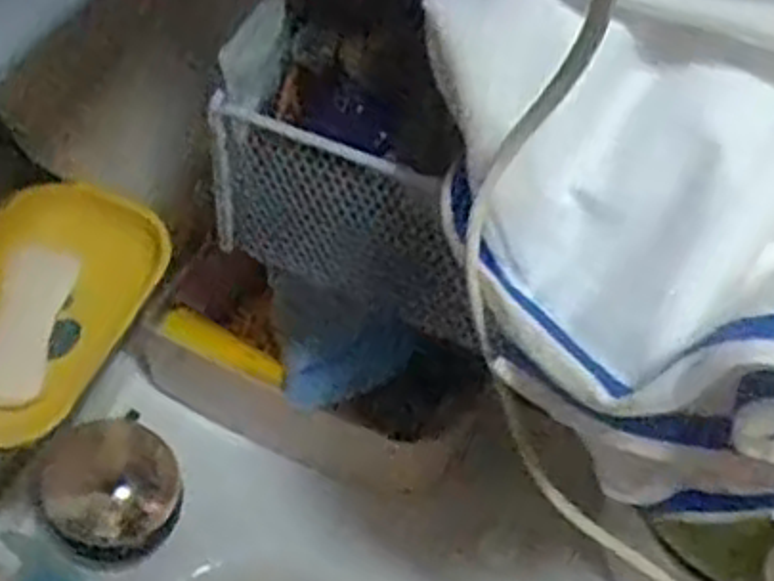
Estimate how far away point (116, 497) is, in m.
0.582
